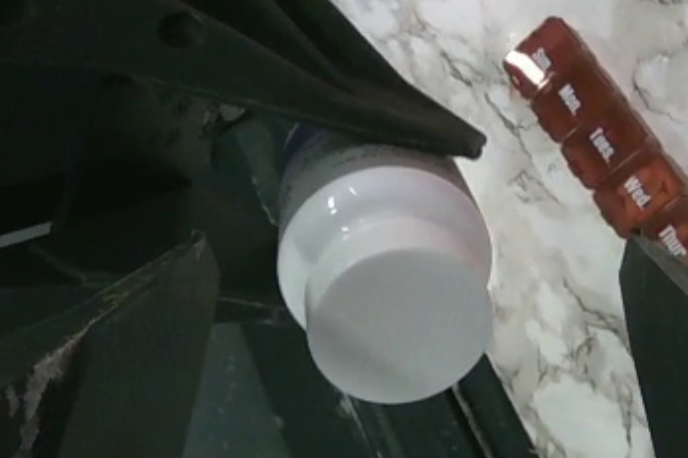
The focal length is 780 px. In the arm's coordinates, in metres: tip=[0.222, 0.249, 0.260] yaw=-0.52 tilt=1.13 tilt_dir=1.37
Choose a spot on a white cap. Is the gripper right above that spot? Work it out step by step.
White cap: pixel (398, 314)
Going straight down, the gripper lands at: (439, 255)
Gap right in the image ≈ -0.010 m
Gap up in the image ≈ -0.011 m
Image right, in the arm's axes = (cos(yaw), sin(yaw)) = (cos(-0.52), sin(-0.52)) = (0.868, -0.497)
Image up, in the arm's axes = (-sin(yaw), cos(yaw)) = (0.497, 0.868)
Move = gap right × image right + gap up × image up = -0.010 × (0.868, -0.497) + (-0.011) × (0.497, 0.868) = (-0.014, -0.005) m
Target = tip + move = (0.222, 0.249) + (-0.014, -0.005) = (0.208, 0.244) m
Length of the move = √((-0.014)² + (-0.005)²) = 0.015 m
Lined up (within 0.02 m)? 0.015 < 0.02, so yes
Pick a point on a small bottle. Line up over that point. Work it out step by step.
Small bottle: pixel (386, 251)
Going straight down, the gripper lands at: (439, 255)
Gap right in the image ≈ -0.008 m
Gap up in the image ≈ 0.001 m
Image right, in the arm's axes = (cos(yaw), sin(yaw)) = (cos(-0.52), sin(-0.52)) = (0.868, -0.497)
Image up, in the arm's axes = (-sin(yaw), cos(yaw)) = (0.497, 0.868)
Move = gap right × image right + gap up × image up = -0.008 × (0.868, -0.497) + 0.001 × (0.497, 0.868) = (-0.006, 0.005) m
Target = tip + move = (0.222, 0.249) + (-0.006, 0.005) = (0.216, 0.254) m
Length of the move = √((-0.006)² + 0.005²) = 0.008 m
Already lined up (within 0.02 m)? 0.008 < 0.02, so yes
